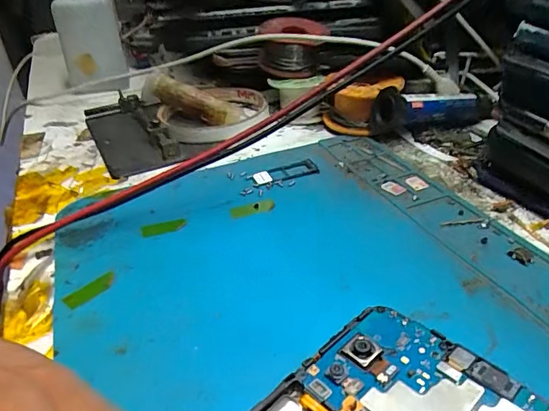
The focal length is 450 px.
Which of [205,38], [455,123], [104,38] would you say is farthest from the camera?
[104,38]

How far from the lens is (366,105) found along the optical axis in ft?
0.958

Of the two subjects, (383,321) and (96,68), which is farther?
(96,68)

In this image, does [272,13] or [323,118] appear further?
[272,13]

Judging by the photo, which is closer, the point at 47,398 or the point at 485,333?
the point at 47,398

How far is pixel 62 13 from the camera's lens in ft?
1.343

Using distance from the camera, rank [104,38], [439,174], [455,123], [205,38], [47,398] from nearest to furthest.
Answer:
[47,398], [439,174], [455,123], [205,38], [104,38]

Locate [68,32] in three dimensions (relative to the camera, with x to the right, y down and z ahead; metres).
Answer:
(-0.193, -0.162, 0.426)

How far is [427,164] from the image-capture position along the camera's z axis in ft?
0.876

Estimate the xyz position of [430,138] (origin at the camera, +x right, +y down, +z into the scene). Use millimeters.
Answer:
(101, -44, 291)

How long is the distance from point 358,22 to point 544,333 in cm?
26.7

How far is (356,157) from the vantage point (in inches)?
10.99

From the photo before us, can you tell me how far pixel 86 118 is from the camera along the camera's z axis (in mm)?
373

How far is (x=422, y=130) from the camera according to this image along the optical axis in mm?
293

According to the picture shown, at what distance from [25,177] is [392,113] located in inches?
9.33

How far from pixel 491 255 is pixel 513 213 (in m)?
0.040

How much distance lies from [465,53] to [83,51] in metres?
0.343

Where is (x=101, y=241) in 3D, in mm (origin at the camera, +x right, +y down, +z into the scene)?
(-86, 18, 225)

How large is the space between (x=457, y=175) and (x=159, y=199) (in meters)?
0.167

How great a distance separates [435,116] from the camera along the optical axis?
0.289 m

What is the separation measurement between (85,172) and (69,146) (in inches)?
2.18

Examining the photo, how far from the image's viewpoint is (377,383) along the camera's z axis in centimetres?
14.0

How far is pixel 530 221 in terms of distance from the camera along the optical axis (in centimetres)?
21.6
